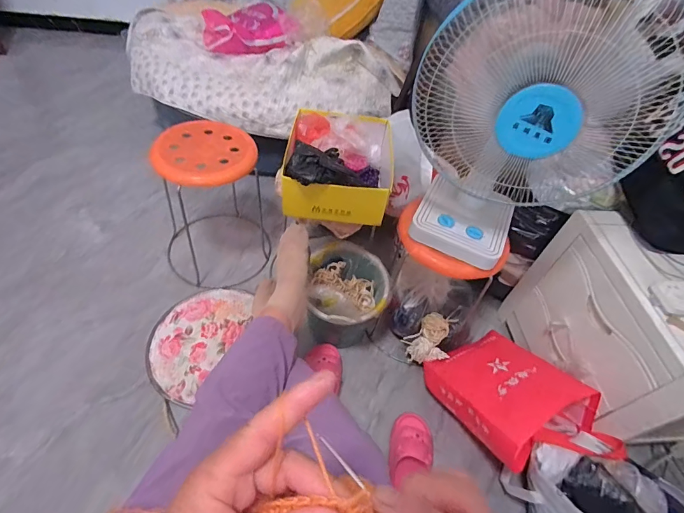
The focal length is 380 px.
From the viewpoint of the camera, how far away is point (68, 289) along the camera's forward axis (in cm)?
123.3

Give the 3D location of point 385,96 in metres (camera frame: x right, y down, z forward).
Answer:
(0.184, -0.675, 1.622)

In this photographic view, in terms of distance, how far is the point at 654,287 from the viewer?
2.769 feet

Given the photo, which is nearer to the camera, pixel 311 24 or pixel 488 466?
pixel 488 466

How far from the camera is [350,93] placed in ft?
5.220

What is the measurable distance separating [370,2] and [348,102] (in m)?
0.559

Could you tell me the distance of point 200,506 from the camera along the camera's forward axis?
0.589ft

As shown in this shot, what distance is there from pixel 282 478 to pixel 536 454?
0.849 m

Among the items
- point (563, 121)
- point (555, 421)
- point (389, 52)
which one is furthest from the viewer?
point (389, 52)

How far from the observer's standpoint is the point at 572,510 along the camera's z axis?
78.0 centimetres

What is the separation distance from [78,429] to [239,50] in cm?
150.6

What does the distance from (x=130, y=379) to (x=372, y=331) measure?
2.315ft

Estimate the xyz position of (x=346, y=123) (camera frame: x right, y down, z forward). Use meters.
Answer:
(0.013, -0.364, 1.054)

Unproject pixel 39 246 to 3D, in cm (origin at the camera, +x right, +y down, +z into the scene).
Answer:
(-105.5, -3.4, 134.0)

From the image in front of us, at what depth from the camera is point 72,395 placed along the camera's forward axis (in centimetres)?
104.1

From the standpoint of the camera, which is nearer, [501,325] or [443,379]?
[443,379]

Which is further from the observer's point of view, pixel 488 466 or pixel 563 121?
pixel 488 466

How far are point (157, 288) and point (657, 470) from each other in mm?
1567

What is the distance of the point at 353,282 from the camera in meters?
1.111

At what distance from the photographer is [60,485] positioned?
2.983ft

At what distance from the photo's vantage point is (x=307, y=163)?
0.865 m

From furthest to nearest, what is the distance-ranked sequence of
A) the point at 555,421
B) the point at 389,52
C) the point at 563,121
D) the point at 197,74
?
the point at 389,52, the point at 197,74, the point at 555,421, the point at 563,121

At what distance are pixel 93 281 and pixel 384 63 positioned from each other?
1396 millimetres
